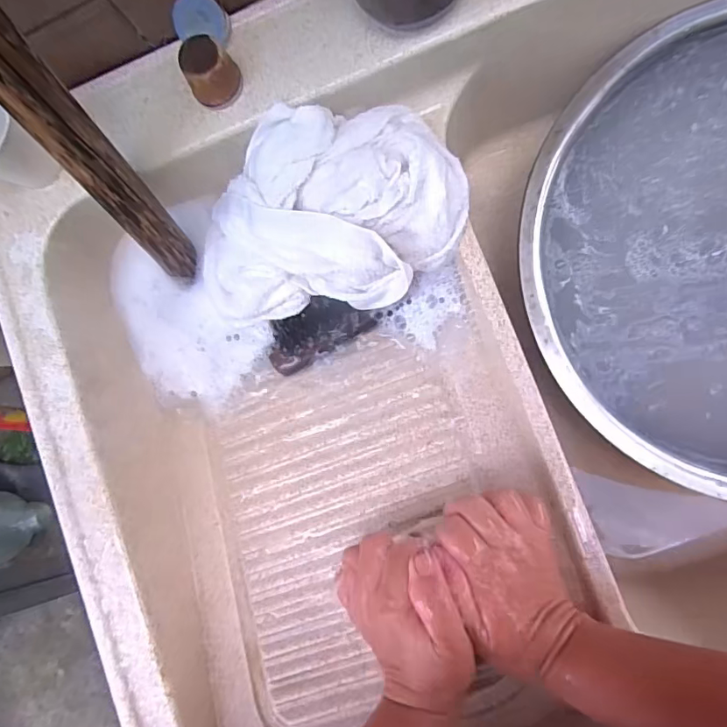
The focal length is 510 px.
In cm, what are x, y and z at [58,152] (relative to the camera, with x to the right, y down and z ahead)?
(-18.5, -12.8, 30.9)

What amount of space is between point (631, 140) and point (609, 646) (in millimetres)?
395

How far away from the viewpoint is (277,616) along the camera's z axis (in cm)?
42.1

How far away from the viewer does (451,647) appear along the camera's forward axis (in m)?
0.32

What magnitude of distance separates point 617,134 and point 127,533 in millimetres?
517

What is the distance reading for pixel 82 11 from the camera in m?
0.33

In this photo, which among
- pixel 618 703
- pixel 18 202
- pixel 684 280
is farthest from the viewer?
pixel 684 280

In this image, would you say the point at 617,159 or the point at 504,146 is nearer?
the point at 617,159

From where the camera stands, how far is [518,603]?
33.2 cm

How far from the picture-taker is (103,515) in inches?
15.08

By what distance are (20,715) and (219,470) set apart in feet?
4.21

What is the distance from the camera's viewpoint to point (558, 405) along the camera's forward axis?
18.08 inches

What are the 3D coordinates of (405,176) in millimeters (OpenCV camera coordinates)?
(30, -134, 366)

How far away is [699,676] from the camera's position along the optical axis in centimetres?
27.0

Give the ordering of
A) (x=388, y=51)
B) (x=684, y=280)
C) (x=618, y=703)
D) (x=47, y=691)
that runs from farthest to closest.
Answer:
(x=47, y=691) > (x=684, y=280) > (x=388, y=51) > (x=618, y=703)

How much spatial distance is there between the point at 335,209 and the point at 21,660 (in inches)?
56.12

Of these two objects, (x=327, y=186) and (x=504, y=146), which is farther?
(x=504, y=146)

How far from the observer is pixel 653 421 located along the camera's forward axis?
438mm

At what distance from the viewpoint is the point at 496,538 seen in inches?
13.58

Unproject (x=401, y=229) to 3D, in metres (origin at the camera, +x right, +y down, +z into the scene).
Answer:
(0.029, -0.104, 0.395)

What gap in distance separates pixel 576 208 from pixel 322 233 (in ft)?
0.74

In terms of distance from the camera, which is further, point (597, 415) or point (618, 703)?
point (597, 415)

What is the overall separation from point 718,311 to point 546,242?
15.8 cm
